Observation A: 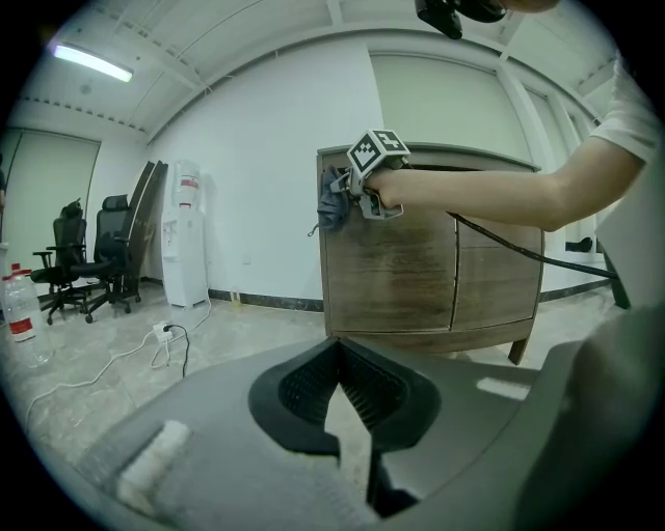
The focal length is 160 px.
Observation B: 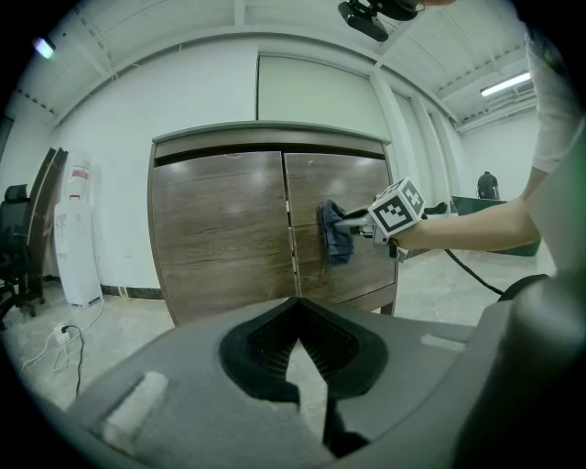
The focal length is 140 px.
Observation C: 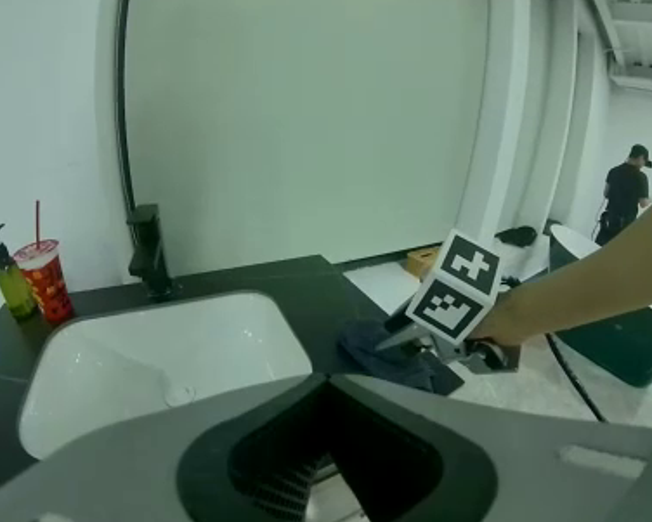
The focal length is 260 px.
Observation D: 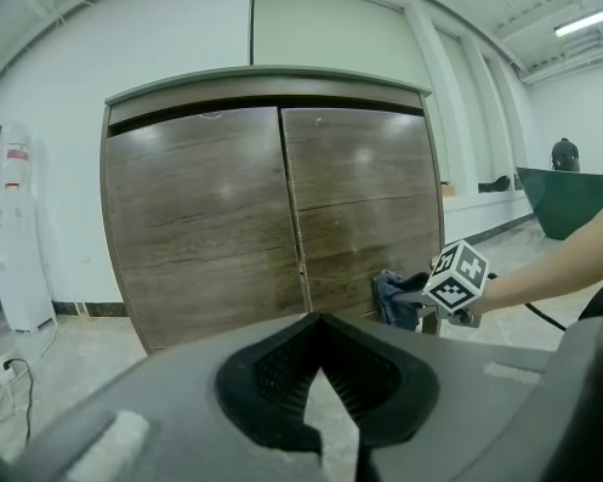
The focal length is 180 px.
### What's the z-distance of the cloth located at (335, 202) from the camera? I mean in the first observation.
Close to 0.360 m.

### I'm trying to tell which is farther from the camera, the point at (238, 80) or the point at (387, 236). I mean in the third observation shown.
I think the point at (387, 236).

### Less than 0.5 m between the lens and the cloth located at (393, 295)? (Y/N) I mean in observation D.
Y

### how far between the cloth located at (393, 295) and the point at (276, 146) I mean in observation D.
My estimate is 0.380 m.

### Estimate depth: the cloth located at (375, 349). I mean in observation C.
Its depth is about 0.352 m.

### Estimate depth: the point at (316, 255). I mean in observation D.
Maybe 0.342 m.

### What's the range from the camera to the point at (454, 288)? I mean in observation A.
0.365 m, roughly.

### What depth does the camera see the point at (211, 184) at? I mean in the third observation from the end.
0.296 m or so.

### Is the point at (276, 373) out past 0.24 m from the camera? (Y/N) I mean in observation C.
Y

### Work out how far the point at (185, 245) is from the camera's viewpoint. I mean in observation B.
Roughly 0.285 m.

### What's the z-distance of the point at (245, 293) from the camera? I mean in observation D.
I'd estimate 0.331 m.

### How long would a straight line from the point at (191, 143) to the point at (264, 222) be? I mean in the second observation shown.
approx 0.289 m

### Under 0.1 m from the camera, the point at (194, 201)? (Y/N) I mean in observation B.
N

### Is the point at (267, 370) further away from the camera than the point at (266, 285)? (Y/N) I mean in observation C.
N

